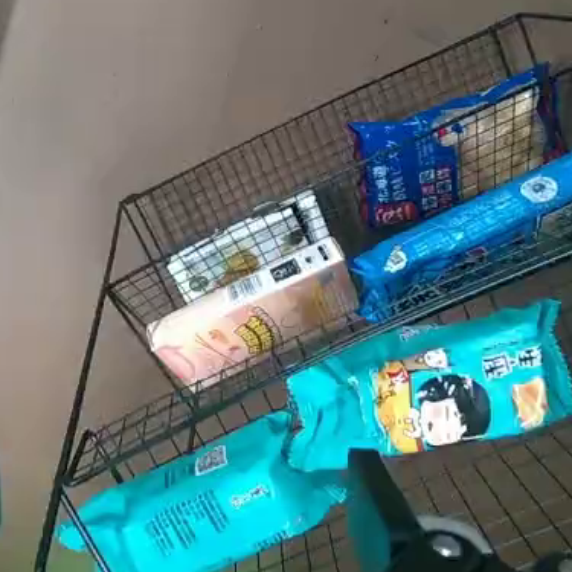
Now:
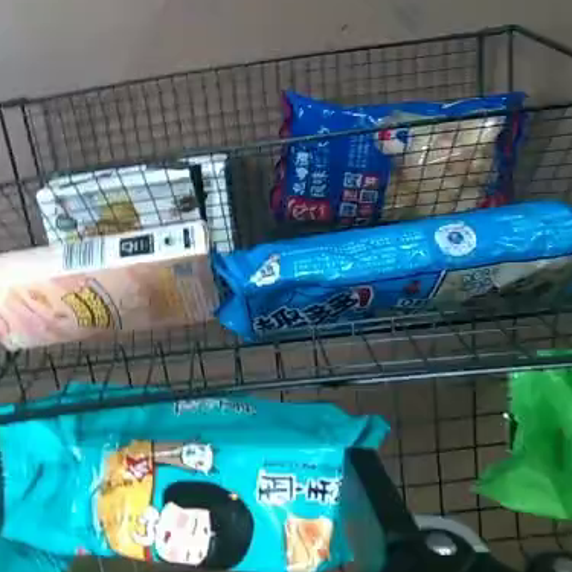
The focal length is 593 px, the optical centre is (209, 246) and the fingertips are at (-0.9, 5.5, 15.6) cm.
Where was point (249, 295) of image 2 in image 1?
[387, 282]
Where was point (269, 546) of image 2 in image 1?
[504, 412]
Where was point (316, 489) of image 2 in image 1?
[524, 358]
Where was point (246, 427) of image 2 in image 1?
[458, 332]
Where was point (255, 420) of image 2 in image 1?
[460, 327]
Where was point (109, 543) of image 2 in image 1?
[392, 442]
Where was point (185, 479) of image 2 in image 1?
[432, 377]
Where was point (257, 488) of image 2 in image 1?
[483, 370]
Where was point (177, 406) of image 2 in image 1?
[403, 336]
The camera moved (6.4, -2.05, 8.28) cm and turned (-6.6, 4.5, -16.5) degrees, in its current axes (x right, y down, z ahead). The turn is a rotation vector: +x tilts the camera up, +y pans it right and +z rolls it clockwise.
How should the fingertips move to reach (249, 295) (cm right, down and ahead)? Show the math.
Match in image 1: (387, 282)
Lens distortion: small
With the camera's turn undone = (387, 282) rotated by (6.6, -4.5, 16.5) degrees = (330, 256)
Parallax in x = 330 - 249 = 81 px
Pixels from centre = 330 - 209 = 121 px
Depth = (focal length × move right - pixels from centre × move ahead) / parallax = (593 × 6.4 - 121 × 8.28) / 81 = (3795.2 - 1001.88) / 81 = 2793.32 / 81 = 34.5 cm
Right of the camera = (x - centre x) × depth / focal length = (249 - 209) × 34.5 / 593 = 2.3 cm
Down from the camera = (y - centre y) × depth / focal length = (295 - 246) × 34.5 / 593 = 2.9 cm
Offset = (right, down, depth) - fingertips = (2.3, 2.9, 34.5) - (-0.9, 5.5, 15.6) = (3.2, -2.6, 18.9) cm
Between the fingers? no
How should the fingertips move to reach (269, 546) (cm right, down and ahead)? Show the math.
Match in image 1: (504, 412)
Lens distortion: small
With the camera's turn undone = (504, 412) rotated by (6.6, -4.5, 16.5) degrees = (395, 402)
Parallax in y = 402 - 546 = -144 px
Pixels from centre = 402 - 246 = 156 px
Depth = (focal length × move down - pixels from centre × move ahead) / parallax = (593 × (-2.05) - 156 × 8.28) / (-144) = (-1215.65 - 1291.68) / (-144) = -2507.33 / (-144) = 17.4 cm
Right of the camera = (x - centre x) × depth / focal length = (269 - 209) × 17.4 / 593 = 1.8 cm
Down from the camera = (y - centre y) × depth / focal length = (546 - 246) × 17.4 / 593 = 8.8 cm
Offset = (right, down, depth) - fingertips = (1.8, 8.8, 17.4) - (-0.9, 5.5, 15.6) = (2.7, 3.3, 1.8) cm
Between the fingers? no
